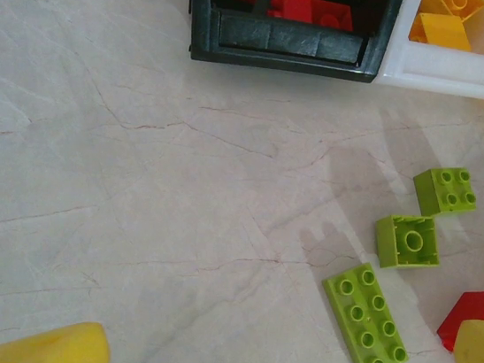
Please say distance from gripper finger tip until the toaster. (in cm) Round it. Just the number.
No toaster in view.
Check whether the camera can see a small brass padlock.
Nope.
Where in the image can you see a long green lego?
<366, 321>
